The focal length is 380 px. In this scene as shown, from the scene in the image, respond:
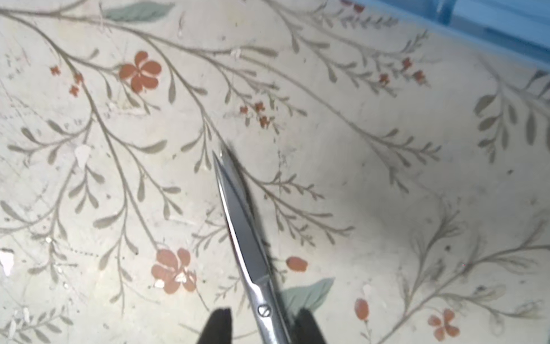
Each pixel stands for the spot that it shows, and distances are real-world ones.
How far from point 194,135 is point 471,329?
0.432ft

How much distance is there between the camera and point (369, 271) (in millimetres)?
158

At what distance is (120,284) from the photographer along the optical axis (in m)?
0.159

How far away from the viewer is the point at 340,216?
0.506 ft

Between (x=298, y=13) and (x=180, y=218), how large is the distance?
0.293 feet

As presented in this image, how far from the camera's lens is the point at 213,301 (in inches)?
6.30

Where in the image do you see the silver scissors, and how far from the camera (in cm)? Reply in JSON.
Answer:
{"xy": [247, 246], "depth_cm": 15.6}

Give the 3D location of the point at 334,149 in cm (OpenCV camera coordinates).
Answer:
(2.3, -0.9, 15.0)

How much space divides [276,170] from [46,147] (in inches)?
3.66

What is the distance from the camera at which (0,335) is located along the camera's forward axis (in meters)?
0.162

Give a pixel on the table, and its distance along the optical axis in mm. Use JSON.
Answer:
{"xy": [36, 147], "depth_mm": 149}

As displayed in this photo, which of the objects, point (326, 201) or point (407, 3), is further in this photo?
point (326, 201)

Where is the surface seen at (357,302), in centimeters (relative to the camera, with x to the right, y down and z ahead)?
(3.2, 4.7, 16.0)

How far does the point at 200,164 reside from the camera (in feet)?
0.493

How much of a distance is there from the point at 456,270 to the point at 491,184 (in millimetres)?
35

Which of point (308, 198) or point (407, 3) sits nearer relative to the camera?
point (407, 3)

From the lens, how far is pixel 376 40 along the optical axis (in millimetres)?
142

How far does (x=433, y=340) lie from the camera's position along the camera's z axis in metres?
0.163
